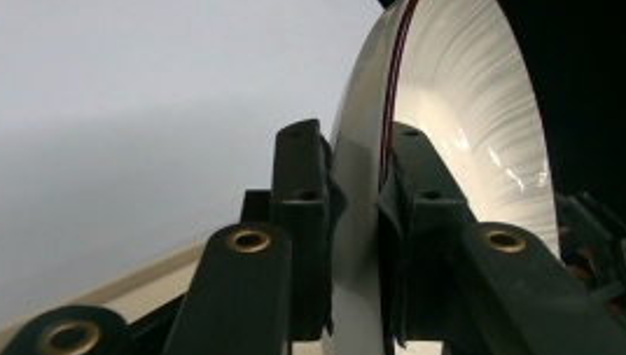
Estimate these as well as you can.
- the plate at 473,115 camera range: 21.6 centimeters.
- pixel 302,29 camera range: 48.1 centimeters.
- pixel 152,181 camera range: 29.2 centimeters.
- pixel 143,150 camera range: 29.9 centimeters.
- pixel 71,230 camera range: 24.7 centimeters.
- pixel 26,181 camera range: 24.5 centimeters.
